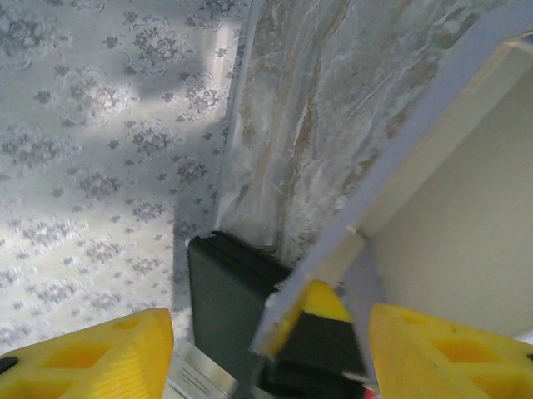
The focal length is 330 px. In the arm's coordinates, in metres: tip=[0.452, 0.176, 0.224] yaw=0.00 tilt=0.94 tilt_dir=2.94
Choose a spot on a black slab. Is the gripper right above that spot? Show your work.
Black slab: pixel (225, 291)
Spot straight below the gripper: (516, 199)
Offset right in the image ≈ -0.260 m
Offset up in the image ≈ -0.162 m
Image right, in the arm's axes = (cos(yaw), sin(yaw)) = (cos(0.00), sin(0.00)) = (1.000, 0.000)
Image up, in the arm's axes = (-sin(yaw), cos(yaw)) = (0.000, 1.000)
Move = offset right × image right + offset up × image up = -0.260 × (1.000, 0.000) + (-0.162) × (0.000, 1.000) = (-0.260, -0.162) m
New position = tip + move = (0.452, 0.176) + (-0.260, -0.162) = (0.192, 0.014) m
Distance to move = √((-0.260)² + (-0.162)²) = 0.306 m
Lined up (within 0.02 m)? 0.306 ≥ 0.02, so no
